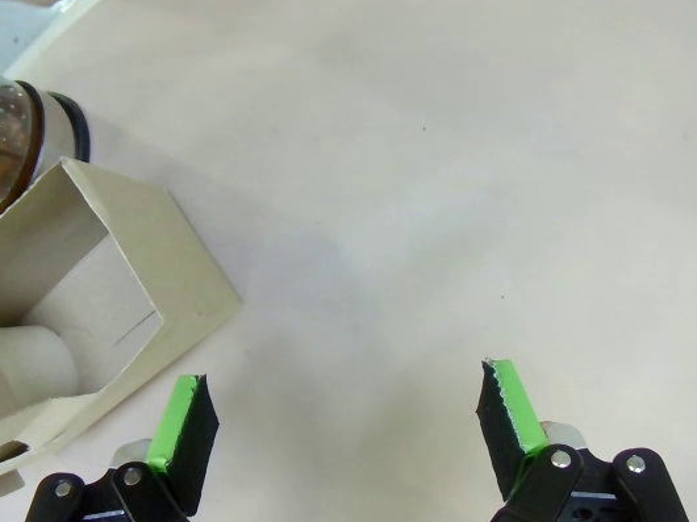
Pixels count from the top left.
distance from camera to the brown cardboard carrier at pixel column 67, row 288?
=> About 10.4 inches.
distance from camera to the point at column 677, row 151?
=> About 8.8 inches.
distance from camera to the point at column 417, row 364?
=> About 9.3 inches.
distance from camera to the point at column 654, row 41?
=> About 8.9 inches.
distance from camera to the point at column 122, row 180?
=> About 8.0 inches.
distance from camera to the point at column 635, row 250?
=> About 8.8 inches.
